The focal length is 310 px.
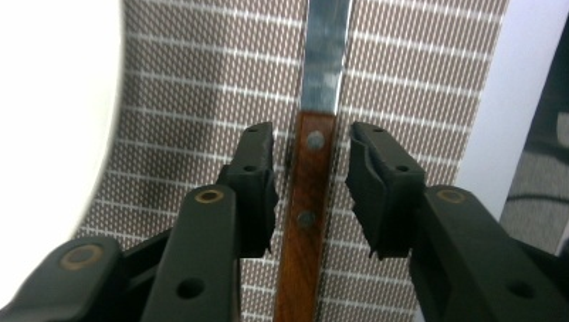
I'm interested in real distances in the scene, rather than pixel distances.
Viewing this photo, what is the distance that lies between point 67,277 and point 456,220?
0.075 meters

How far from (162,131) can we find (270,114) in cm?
4.1

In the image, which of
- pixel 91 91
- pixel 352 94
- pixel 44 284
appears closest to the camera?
pixel 44 284

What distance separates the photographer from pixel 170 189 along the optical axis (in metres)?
0.123

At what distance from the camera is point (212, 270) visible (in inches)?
2.07

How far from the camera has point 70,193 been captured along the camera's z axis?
0.319 feet

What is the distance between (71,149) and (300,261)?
0.088 meters

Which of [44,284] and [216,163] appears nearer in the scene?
[44,284]

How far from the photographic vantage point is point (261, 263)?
12.9cm

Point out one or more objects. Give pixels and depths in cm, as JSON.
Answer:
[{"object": "steel blade", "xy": [327, 53], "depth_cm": 10.6}, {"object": "brown wooden handle", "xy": [307, 223], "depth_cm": 11.8}]

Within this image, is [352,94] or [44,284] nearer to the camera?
[44,284]

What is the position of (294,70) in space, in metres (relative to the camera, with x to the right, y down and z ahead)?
(0.004, -0.033, 0.110)

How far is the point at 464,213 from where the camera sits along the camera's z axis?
6.7 centimetres

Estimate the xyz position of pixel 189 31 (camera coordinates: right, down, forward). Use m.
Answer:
(-0.033, -0.046, 0.109)

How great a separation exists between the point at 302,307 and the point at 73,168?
97 millimetres

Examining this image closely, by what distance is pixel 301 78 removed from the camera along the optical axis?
0.360 feet

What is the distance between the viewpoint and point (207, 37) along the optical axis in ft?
0.357

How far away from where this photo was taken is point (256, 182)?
0.076 meters
